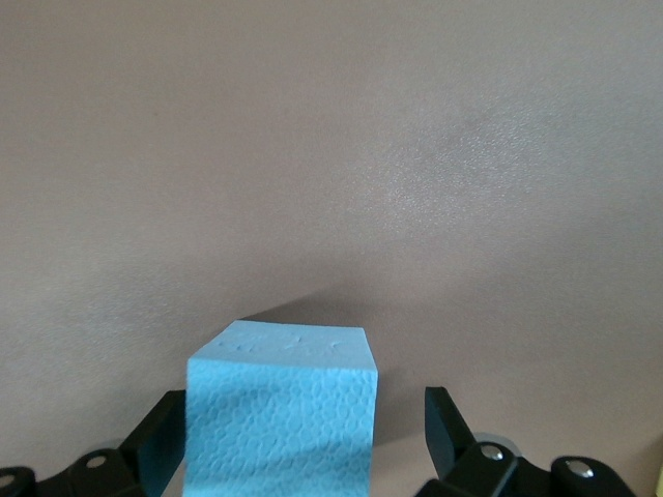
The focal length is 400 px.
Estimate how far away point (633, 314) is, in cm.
18.6
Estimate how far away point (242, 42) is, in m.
0.182
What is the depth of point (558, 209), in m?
0.185
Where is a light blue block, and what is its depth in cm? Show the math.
Position in the image: (282, 393)
Edges: (186, 408), (374, 412)
Size in the image = √((374 - 186)² + (412 - 408)²) = 188 px
Actual size ≈ 5.7 cm
Depth = focal length · actual size / size in the image = 400 · 5.7 / 188 = 12.1 cm
